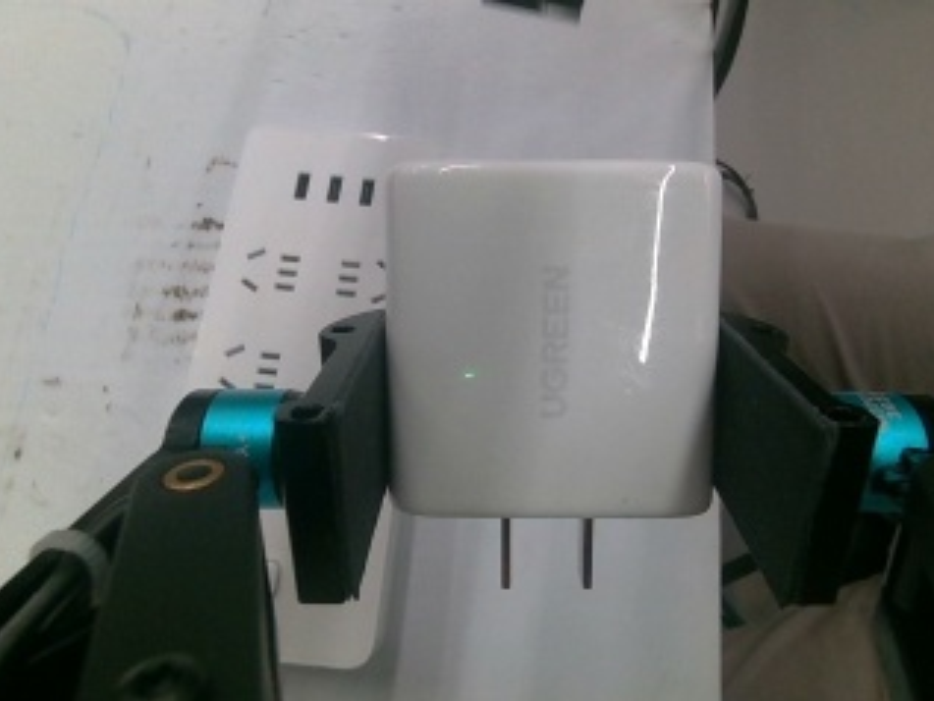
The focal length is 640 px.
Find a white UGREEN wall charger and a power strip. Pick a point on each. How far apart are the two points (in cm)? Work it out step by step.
White UGREEN wall charger: pixel (552, 275), depth ≈ 9.2 cm
Power strip: pixel (299, 257), depth ≈ 26.2 cm
Difference in the image plane ≈ 9.1 cm
Depth difference = 26.2 - 9.2 = 17.0 cm
Total distance = √(difference in the image plane² + depth difference²) = √(9.1² + 17.0²) = 19.3 cm
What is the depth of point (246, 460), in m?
0.074
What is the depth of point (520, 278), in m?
0.092
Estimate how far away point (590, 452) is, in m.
0.095
